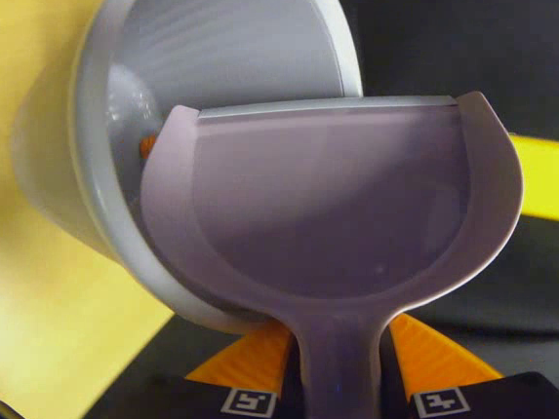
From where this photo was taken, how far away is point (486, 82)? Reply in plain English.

I'd say 37.9 centimeters.

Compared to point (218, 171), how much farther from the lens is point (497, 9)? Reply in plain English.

I'd say 10.0 centimeters.

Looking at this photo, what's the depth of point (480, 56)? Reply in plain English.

That's 35.6 centimeters.

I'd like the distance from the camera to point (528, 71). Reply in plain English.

It's about 32.1 centimeters away.

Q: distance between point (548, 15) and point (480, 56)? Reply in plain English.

Just about 14.9 centimeters.

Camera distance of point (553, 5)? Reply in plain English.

Roughly 22.0 centimeters from the viewpoint.

